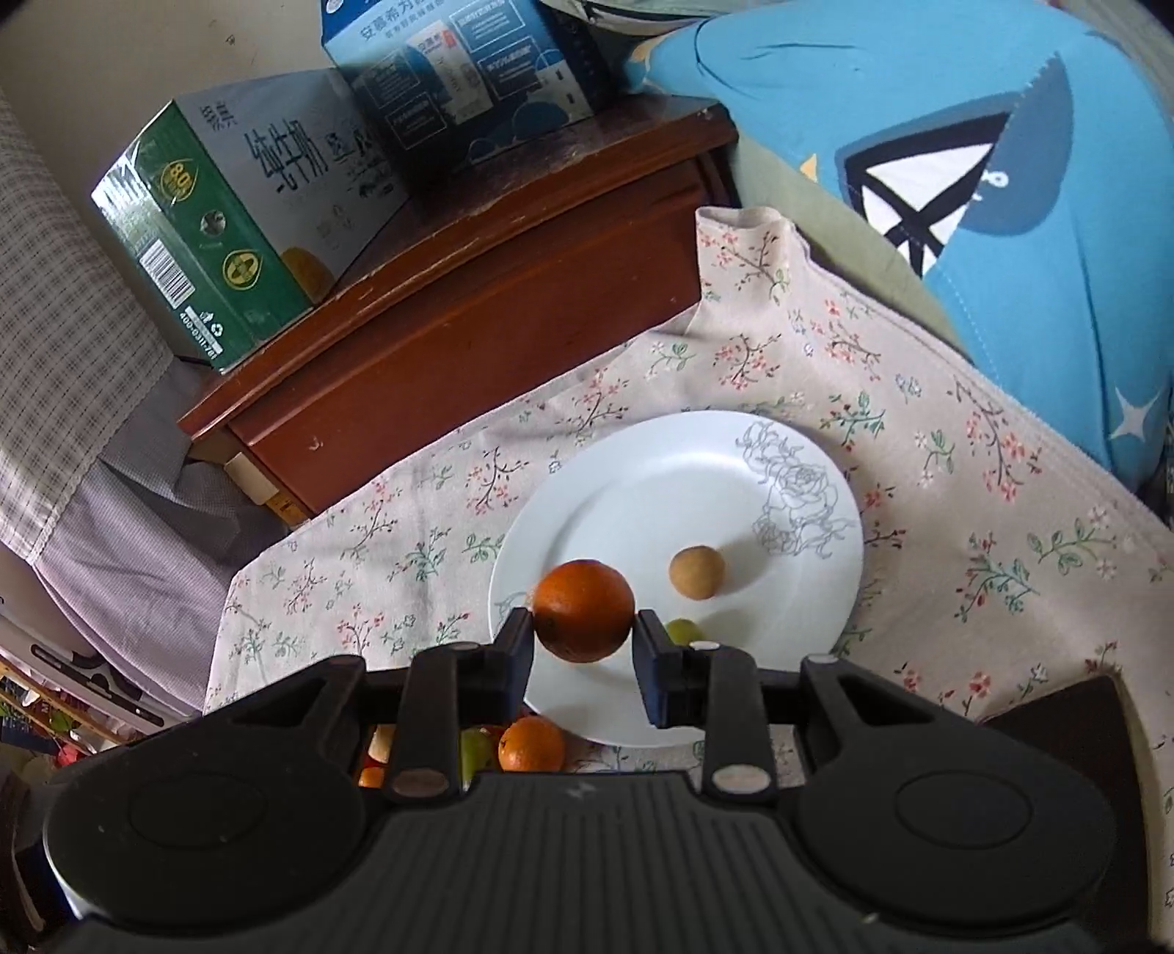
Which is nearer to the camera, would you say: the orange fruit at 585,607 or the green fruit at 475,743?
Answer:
orange fruit
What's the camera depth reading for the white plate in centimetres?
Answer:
30.1
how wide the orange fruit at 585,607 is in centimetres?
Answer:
2.7
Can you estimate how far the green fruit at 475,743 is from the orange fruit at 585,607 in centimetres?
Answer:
15.2
